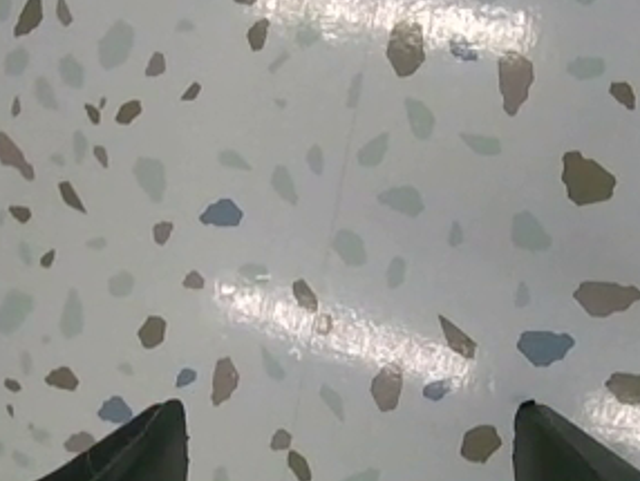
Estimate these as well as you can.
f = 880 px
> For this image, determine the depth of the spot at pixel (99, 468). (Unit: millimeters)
Looks like 108 millimeters.
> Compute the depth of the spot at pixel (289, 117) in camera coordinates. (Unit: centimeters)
It's 33.3 centimeters away.
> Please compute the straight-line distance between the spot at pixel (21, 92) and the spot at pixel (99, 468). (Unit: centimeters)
Looks like 32.0 centimeters.
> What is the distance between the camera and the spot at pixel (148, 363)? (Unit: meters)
The camera is 0.370 meters from the spot at pixel (148, 363).
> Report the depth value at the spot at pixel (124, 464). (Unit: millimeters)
I'd say 109 millimeters.
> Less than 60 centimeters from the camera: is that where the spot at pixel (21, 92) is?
Yes
